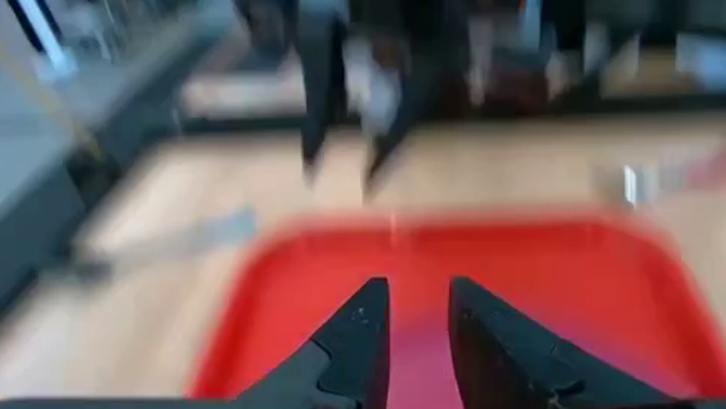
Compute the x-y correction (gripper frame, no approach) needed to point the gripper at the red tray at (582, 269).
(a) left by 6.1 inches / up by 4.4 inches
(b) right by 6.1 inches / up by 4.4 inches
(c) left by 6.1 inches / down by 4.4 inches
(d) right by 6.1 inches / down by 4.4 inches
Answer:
d
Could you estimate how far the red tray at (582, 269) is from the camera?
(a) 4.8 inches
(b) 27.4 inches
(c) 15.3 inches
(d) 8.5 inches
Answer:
c
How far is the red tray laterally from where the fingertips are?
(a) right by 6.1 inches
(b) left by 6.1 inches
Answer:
a
